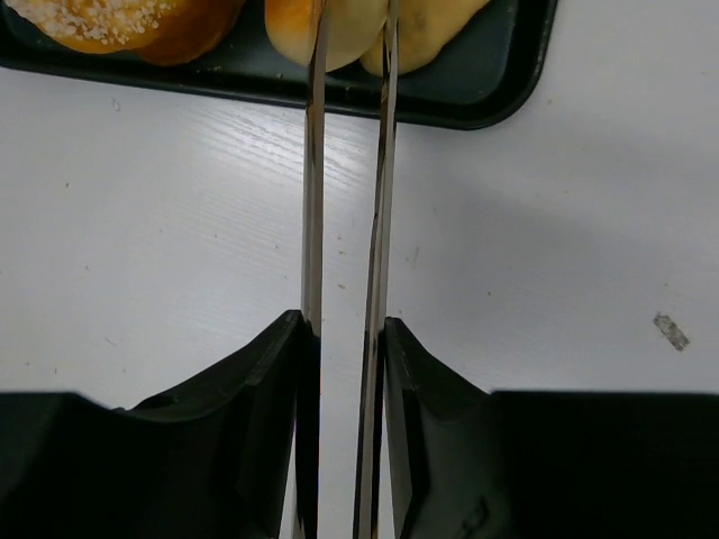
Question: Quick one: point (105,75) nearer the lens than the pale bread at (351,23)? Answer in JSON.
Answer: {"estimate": false}

